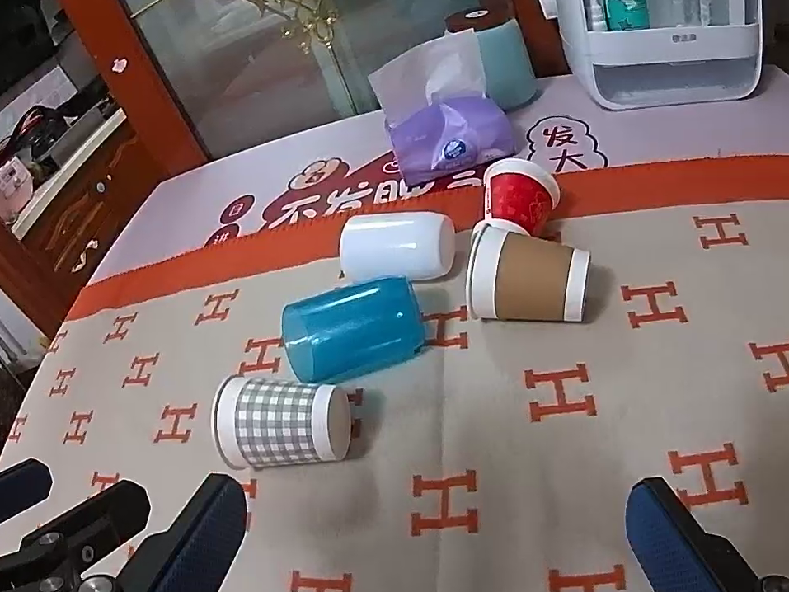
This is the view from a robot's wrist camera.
To grasp the brown paper cup at column 521, row 277, what opening width is needed? Answer in a sentence.
Answer: The brown paper cup at column 521, row 277 is approximately 63 millimeters in width.
How broad is the blue plastic cup at column 347, row 332? Answer in a sentence.
Answer: The width across the blue plastic cup at column 347, row 332 works out to 72 millimeters.
As seen in the photo, which lies farther from the camera: the brown paper cup at column 521, row 277 or the white cup at column 383, row 243? Answer in a sentence.
Answer: Checking the brown paper cup at column 521, row 277 against the white cup at column 383, row 243, the farther from the camera turns out to be the white cup.
Among the brown paper cup at column 521, row 277 and the blue plastic cup at column 347, row 332, which one is larger lengthwise? Answer in a sentence.
Answer: Of the brown paper cup at column 521, row 277 and the blue plastic cup at column 347, row 332, the one you would call bigger is the blue plastic cup.
